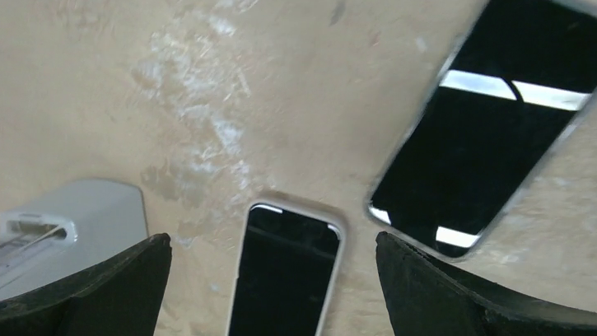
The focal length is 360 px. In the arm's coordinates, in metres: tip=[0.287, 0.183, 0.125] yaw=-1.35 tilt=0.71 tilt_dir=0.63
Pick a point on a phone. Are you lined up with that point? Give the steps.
Phone: at (525, 71)
Where the gripper would land if it went straight down: (322, 209)
Gap right in the image ~ 0.111 m
Gap up in the image ~ 0.085 m
Image right, in the arm's axes = (cos(yaw), sin(yaw)) = (cos(-1.35), sin(-1.35)) = (0.219, -0.976)
Image up, in the arm's axes = (-sin(yaw), cos(yaw)) = (0.976, 0.219)
Move = gap right * image right + gap up * image up = 0.111 * (0.219, -0.976) + 0.085 * (0.976, 0.219) = (0.107, -0.090) m
Goal = tip + move = (0.287, 0.183) + (0.107, -0.090) = (0.394, 0.093) m
Distance to move = sqrt(0.107**2 + (-0.090)**2) = 0.140 m
Lined up (within 0.02 m)? 0.140 >= 0.02, so no
